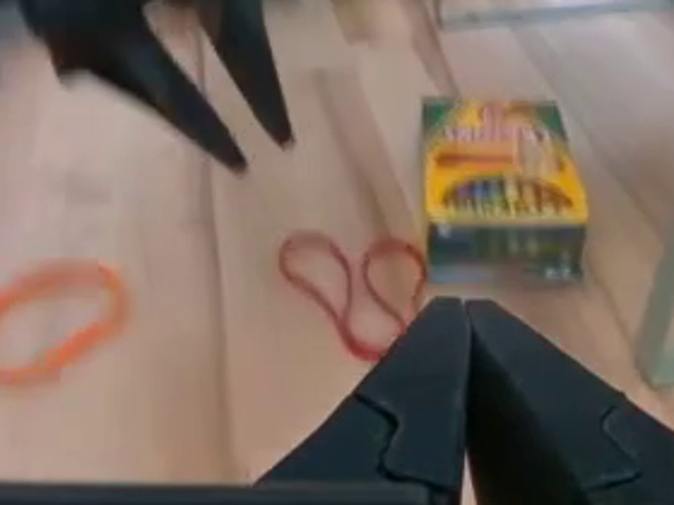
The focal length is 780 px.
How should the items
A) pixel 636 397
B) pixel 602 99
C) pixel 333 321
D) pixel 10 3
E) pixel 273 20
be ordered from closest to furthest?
1. pixel 10 3
2. pixel 636 397
3. pixel 333 321
4. pixel 602 99
5. pixel 273 20

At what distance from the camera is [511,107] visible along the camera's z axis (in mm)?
398

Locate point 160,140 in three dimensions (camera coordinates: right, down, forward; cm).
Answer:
(-9.6, -6.2, 43.3)

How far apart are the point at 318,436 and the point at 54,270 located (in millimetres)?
318

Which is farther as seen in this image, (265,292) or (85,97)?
(85,97)

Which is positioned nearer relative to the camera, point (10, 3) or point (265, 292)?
point (10, 3)

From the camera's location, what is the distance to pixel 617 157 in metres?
0.411

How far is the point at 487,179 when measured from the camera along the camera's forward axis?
0.356 meters

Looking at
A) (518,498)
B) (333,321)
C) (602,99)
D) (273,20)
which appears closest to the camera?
(518,498)

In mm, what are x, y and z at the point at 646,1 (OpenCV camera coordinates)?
(231, -187, 551)

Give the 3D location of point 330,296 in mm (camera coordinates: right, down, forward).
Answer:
(-2, 19, 343)

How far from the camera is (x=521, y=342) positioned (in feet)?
0.287

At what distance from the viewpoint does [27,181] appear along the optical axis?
41.0 cm

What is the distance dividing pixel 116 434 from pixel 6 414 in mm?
44

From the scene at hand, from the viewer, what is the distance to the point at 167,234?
14.79 inches

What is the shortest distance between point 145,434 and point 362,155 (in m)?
0.190

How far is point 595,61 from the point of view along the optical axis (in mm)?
489

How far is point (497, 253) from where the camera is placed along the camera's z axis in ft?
1.128

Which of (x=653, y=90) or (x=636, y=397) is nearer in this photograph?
(x=636, y=397)

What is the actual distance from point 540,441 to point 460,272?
0.284m

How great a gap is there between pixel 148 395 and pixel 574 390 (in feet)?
0.837

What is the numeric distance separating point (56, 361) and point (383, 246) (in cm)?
14.7

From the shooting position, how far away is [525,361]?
82 mm
